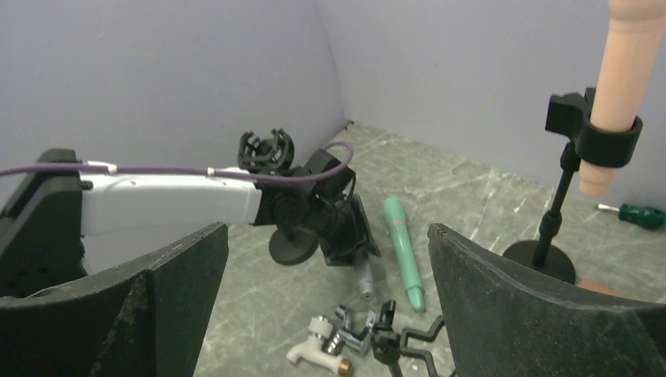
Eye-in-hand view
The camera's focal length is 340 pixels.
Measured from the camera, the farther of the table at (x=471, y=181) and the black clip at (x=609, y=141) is the table.
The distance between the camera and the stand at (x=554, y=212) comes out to 45.8 cm.
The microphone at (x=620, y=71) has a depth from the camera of 28.2 cm.
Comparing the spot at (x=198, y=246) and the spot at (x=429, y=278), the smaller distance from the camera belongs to the spot at (x=198, y=246).
